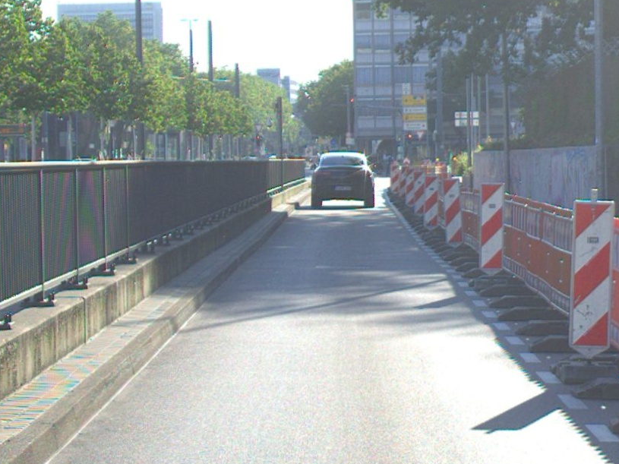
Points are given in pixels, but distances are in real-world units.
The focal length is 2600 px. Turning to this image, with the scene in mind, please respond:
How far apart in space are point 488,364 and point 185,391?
3.50 m

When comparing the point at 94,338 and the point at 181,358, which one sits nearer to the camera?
the point at 94,338

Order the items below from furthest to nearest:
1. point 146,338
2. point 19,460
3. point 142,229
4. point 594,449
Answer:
point 142,229 > point 146,338 > point 594,449 > point 19,460

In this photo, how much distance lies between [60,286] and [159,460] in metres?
4.81

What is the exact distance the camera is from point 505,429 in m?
15.2

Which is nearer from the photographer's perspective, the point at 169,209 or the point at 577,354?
the point at 577,354

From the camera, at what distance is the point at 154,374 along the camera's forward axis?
726 inches

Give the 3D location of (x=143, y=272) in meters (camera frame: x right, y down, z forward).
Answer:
(-1.49, 0.36, 23.51)

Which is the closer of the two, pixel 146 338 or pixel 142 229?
pixel 146 338

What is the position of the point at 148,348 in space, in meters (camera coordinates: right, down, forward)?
(-1.19, 0.85, 19.29)

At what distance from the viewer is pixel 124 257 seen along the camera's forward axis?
75.8 ft

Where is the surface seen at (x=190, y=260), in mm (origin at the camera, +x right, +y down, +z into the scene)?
(-1333, 308, 29100)

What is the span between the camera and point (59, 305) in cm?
1833

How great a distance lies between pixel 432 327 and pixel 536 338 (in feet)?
5.70

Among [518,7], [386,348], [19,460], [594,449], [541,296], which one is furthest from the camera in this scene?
[518,7]

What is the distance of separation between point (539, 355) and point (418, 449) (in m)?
7.00

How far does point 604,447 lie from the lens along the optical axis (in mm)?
14260

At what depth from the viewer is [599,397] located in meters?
17.1

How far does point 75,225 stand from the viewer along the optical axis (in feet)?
63.0

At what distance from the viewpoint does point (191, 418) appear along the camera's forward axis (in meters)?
15.7

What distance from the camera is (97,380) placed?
1633 centimetres

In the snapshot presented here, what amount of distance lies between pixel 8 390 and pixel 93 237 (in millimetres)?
6390

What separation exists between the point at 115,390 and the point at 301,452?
2.35 metres
